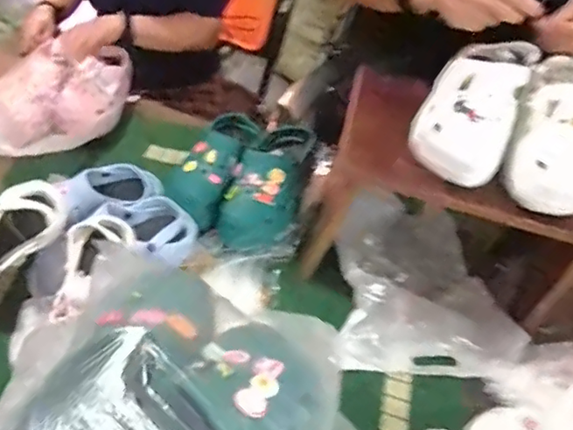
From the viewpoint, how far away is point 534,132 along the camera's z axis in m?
0.876

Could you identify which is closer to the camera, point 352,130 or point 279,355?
point 279,355

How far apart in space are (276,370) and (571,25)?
68.9 cm

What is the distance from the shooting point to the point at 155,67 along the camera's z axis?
1.420 m

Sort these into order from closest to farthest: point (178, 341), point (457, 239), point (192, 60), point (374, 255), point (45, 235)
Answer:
point (178, 341) → point (45, 235) → point (374, 255) → point (457, 239) → point (192, 60)

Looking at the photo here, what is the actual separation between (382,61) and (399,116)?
0.254m

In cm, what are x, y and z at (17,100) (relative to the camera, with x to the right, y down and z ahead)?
(-50.3, -21.9, 103.2)

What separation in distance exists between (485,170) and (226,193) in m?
0.404

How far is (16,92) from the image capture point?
105.8 cm

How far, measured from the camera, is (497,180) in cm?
89.3

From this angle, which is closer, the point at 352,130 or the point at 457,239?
the point at 352,130

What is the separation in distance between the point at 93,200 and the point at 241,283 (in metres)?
0.295

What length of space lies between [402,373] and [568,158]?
386mm

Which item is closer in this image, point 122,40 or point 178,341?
point 178,341

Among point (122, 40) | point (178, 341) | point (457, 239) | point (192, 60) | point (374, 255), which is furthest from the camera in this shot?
point (192, 60)

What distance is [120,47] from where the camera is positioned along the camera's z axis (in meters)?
1.260

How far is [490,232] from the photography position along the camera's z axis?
1125 millimetres

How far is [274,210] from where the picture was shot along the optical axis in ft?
3.449

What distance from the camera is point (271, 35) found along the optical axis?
1805mm

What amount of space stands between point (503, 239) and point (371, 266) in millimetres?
247

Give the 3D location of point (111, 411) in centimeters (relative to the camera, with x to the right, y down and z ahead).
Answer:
(-12.2, 13.8, 38.6)

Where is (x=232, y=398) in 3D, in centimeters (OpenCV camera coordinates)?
(-4.0, 13.5, 42.3)

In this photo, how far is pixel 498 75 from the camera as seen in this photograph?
891 mm
